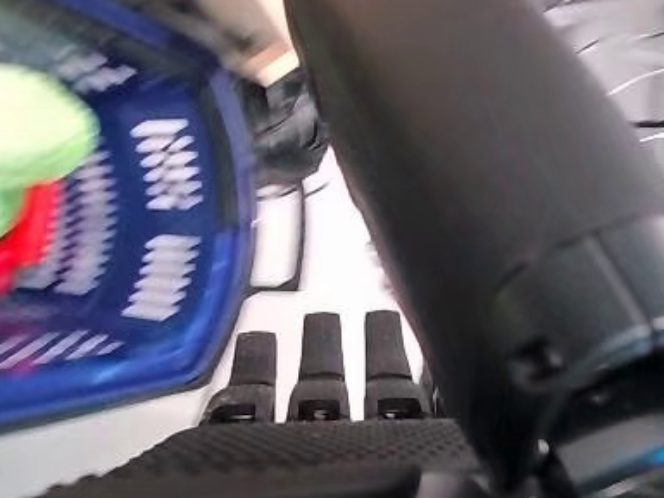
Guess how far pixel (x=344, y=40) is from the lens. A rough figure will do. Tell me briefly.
I'd estimate 8cm.
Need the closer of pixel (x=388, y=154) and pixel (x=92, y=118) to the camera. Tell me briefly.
The nearer one is pixel (x=388, y=154).
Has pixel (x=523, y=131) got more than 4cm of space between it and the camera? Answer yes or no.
Yes
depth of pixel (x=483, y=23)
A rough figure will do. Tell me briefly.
I'd say 7cm.
